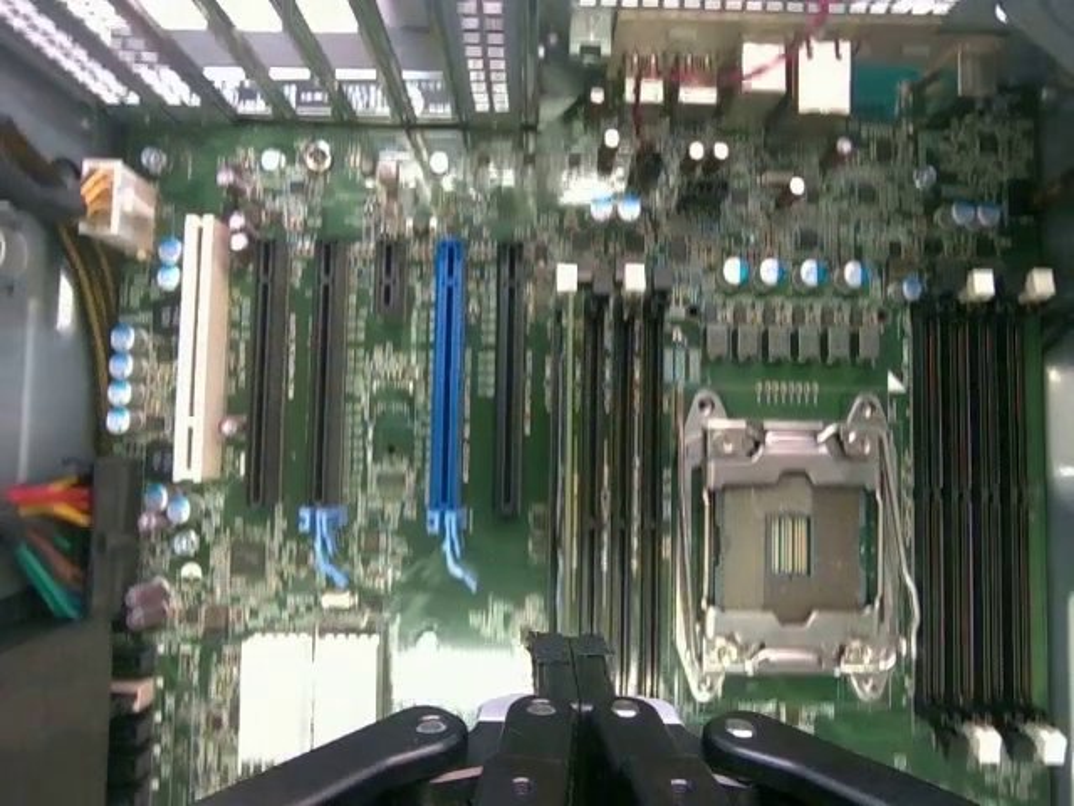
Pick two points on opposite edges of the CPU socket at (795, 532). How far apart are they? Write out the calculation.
Physical size ~ 8.3 cm
Edges: (795, 423), (797, 674)
Size in the image = sqrt((797 - 795)**2 + (674 - 423)**2) = 251 px
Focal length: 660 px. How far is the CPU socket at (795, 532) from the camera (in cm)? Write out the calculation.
Distance = focal length * physical size / size in the image = 660 * 8.3 / 251 = 21.8 cm
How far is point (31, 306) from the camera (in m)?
0.197
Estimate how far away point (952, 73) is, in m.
0.212
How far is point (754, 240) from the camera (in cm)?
22.9
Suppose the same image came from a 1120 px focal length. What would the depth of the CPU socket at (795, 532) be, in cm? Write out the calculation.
Distance = focal length * physical size / size in the image = 1120 * 8.3 / 251 = 37.0 cm
